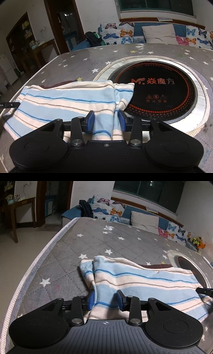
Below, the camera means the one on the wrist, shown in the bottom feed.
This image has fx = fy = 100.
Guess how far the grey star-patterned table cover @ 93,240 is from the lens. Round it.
0.31 m
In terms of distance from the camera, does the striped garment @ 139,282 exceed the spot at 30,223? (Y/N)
N
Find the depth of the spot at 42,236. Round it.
1.53 m
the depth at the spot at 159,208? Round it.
2.05 m
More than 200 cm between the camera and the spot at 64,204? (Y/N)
Y
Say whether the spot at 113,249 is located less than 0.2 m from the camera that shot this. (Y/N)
N
